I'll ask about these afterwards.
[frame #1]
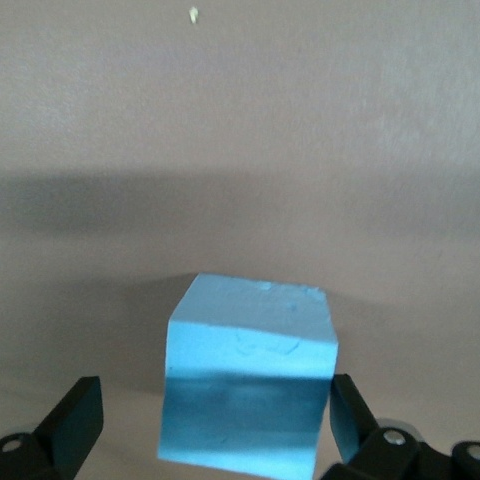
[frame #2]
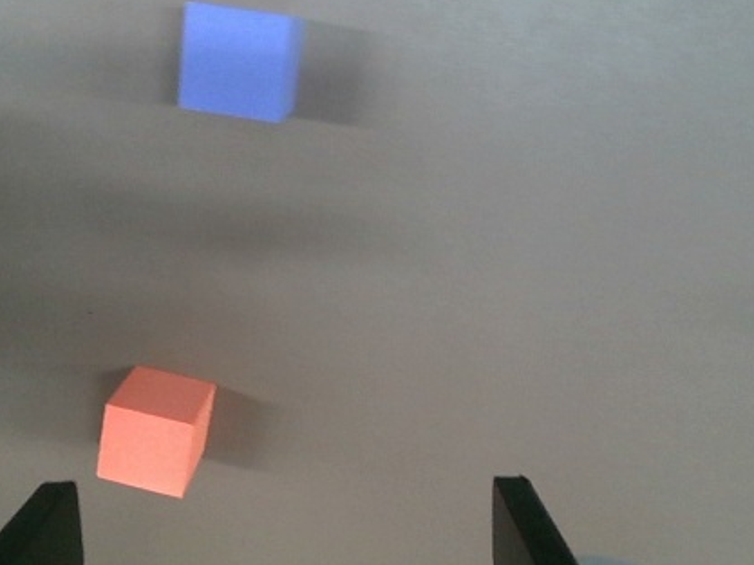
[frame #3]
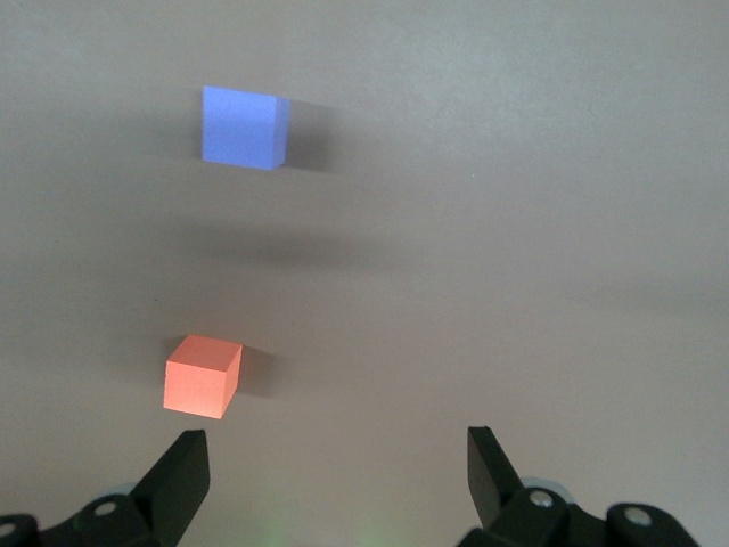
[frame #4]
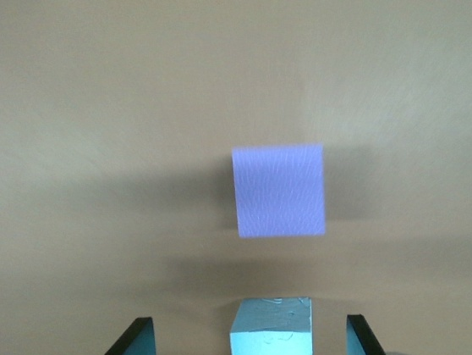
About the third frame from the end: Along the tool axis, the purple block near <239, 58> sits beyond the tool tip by 0.248 m.
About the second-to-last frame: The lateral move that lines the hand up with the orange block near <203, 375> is 0.155 m to the left.
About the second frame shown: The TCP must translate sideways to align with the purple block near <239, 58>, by 0.040 m to the left.
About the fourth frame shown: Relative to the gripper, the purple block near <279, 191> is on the right.
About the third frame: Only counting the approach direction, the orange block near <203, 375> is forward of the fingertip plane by 0.283 m.
